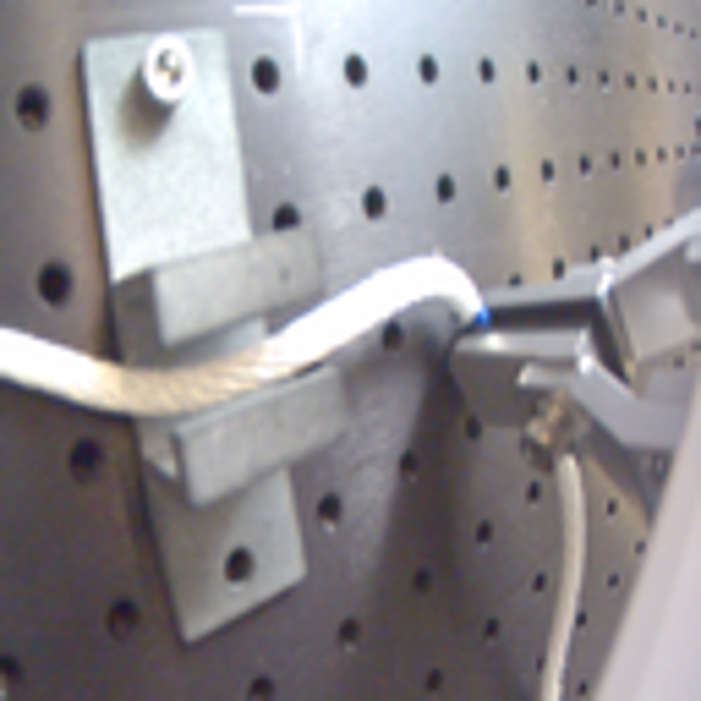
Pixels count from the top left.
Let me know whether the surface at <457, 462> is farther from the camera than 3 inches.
yes
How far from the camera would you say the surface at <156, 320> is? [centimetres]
7.8 centimetres
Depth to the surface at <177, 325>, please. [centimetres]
7.9 centimetres
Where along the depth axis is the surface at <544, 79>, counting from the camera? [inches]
7.1 inches
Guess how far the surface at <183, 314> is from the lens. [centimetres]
8.0 centimetres
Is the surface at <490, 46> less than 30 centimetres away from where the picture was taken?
yes
